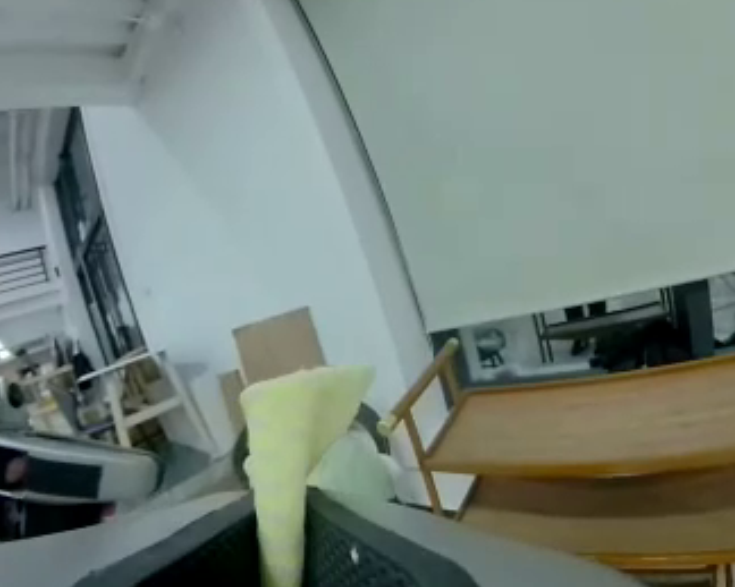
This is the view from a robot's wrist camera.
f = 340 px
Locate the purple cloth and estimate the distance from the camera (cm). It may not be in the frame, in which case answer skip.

skip

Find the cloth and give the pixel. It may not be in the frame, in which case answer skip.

(291, 431)

